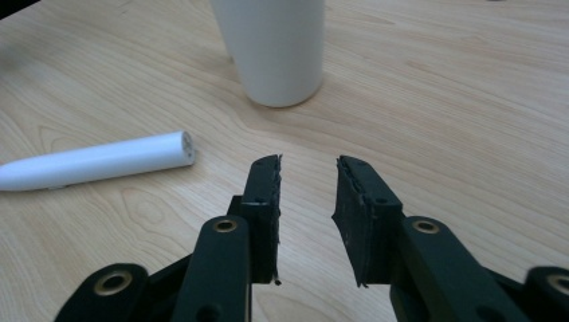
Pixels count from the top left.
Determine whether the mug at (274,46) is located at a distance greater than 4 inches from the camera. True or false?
true

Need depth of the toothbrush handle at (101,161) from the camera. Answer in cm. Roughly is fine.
20 centimetres

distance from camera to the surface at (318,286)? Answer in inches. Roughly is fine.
6 inches

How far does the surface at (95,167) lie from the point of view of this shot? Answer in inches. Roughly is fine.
8 inches

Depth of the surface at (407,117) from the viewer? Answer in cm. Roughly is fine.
22 centimetres

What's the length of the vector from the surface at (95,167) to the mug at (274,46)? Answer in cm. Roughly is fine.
15 centimetres

